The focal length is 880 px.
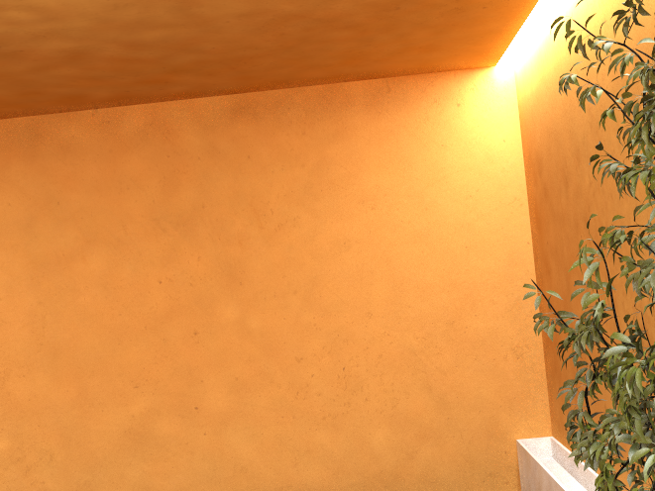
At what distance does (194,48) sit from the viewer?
4.94 metres

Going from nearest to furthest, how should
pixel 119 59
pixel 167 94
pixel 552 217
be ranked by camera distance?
pixel 119 59 < pixel 552 217 < pixel 167 94

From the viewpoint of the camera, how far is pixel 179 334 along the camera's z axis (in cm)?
617

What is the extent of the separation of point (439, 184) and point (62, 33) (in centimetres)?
280

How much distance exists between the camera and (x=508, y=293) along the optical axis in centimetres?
610

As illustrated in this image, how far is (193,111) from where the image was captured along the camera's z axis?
622 cm

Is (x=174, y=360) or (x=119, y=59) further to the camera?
(x=174, y=360)

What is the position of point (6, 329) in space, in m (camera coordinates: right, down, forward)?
(-2.28, 0.60, 6.22)

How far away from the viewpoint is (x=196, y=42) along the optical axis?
15.8 feet

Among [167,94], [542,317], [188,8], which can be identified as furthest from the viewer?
[167,94]

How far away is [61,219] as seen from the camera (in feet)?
20.5

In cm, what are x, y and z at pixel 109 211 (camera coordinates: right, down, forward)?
(-154, -24, 622)

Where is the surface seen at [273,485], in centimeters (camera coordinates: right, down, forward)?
(-37, 168, 612)

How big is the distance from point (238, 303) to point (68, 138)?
1.69 meters

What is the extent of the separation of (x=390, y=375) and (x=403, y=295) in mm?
566

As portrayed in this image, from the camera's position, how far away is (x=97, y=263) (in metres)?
6.21

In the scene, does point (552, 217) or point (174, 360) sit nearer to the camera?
point (552, 217)

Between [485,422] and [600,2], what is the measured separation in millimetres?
3111

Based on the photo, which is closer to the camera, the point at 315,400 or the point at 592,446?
the point at 592,446

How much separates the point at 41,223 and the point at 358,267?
227cm

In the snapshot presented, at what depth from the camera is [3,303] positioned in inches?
245

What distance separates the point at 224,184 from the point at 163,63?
1.21 m

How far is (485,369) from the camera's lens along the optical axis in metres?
6.09
